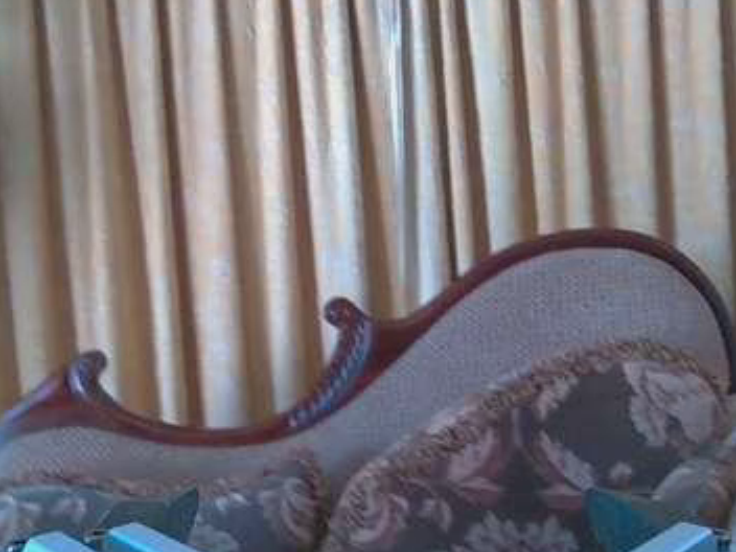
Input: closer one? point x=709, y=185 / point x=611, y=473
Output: Point x=611, y=473.
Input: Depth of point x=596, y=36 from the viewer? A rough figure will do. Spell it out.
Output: Two hundred twenty-six centimetres.
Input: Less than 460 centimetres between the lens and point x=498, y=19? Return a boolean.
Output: True
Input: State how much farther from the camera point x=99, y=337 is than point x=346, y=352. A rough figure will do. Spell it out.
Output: Fifty-four centimetres.
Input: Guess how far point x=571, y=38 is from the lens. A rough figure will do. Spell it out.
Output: Two hundred twenty-six centimetres.
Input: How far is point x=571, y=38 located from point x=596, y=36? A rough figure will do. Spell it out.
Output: Seven centimetres.
